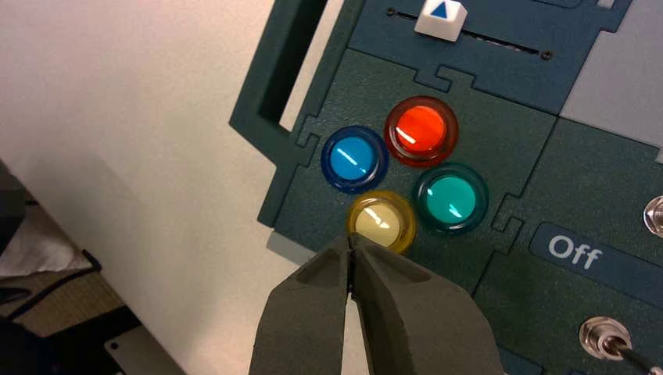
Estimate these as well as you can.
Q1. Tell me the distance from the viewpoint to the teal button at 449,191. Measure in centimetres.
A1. 14.1 cm.

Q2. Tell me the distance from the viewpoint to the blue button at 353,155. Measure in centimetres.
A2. 15.3 cm.

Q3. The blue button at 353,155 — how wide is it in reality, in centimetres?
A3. 2.0 cm.

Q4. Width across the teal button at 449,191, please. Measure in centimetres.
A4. 2.1 cm.

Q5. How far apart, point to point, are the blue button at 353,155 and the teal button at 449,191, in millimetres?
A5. 45 mm.

